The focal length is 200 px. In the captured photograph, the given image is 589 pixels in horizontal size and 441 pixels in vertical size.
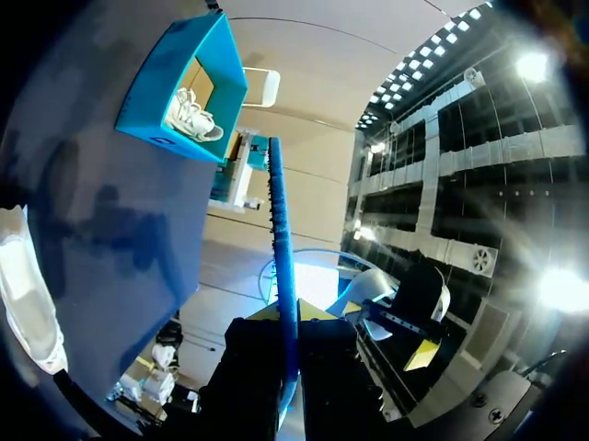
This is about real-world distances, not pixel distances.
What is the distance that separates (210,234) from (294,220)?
1.01m

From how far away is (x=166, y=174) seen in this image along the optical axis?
0.48 meters

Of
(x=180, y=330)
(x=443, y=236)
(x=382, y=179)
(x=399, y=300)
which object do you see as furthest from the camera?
(x=382, y=179)

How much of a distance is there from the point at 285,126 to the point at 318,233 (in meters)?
1.49

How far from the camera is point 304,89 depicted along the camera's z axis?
78.51 inches

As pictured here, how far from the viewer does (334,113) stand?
2291 mm

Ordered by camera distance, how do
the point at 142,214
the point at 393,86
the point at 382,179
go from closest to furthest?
the point at 142,214
the point at 393,86
the point at 382,179

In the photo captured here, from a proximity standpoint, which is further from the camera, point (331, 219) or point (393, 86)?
point (393, 86)

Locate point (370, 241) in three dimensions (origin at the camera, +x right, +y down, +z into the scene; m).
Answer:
(2.519, 0.515, 5.919)

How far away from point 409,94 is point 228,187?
18.735ft

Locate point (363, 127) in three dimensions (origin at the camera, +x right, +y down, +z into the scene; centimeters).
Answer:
(255.7, -354.8, 607.0)

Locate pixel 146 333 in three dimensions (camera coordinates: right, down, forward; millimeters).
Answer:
(-491, 365, 442)

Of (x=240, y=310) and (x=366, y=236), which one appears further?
(x=366, y=236)

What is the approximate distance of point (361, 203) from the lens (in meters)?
6.35

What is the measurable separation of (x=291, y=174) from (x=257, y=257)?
108.3 centimetres

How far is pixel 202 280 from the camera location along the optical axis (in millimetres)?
2067

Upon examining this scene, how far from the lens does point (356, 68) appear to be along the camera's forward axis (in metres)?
1.52

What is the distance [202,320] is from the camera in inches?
80.60

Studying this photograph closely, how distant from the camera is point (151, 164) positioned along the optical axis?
0.39 meters

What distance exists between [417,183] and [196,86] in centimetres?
526.3

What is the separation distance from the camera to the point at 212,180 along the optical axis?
87.2 cm

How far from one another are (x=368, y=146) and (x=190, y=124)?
279.86 inches

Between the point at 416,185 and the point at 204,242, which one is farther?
the point at 416,185
